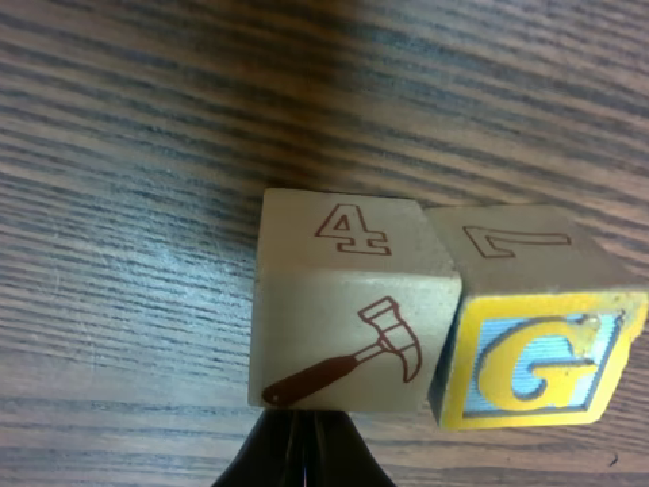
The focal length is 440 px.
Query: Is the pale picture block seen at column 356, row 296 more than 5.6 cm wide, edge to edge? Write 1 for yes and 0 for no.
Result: 0
